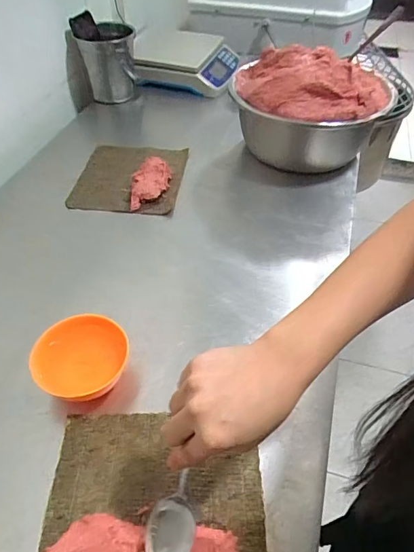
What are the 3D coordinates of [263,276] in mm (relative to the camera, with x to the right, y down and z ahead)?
(81, 0, 599)

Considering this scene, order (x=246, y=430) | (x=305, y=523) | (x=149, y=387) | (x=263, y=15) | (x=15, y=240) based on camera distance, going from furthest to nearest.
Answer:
1. (x=263, y=15)
2. (x=15, y=240)
3. (x=149, y=387)
4. (x=305, y=523)
5. (x=246, y=430)

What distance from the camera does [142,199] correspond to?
2.300 feet

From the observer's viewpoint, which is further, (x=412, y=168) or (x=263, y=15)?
(x=412, y=168)

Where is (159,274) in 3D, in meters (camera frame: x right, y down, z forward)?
(-0.070, -0.002, 0.611)

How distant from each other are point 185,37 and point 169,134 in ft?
0.974

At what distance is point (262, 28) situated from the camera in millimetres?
1234

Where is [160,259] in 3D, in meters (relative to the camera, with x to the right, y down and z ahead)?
(-0.070, -0.025, 0.629)

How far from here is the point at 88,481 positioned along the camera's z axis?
15.69 inches

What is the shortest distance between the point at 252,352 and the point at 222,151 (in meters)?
0.597

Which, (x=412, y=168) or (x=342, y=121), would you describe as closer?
(x=342, y=121)

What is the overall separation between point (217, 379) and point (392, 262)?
0.166 meters

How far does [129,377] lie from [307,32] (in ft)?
3.749

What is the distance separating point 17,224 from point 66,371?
334mm

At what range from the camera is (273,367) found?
302 millimetres

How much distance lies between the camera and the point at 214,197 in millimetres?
730

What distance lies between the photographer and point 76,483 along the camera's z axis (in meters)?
0.396

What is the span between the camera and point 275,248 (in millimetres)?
635

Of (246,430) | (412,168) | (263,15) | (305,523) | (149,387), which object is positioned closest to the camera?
(246,430)

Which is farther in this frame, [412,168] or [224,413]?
[412,168]

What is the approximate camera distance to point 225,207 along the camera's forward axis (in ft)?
2.335

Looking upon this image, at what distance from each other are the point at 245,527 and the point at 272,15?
4.263 feet

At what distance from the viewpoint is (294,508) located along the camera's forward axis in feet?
1.281
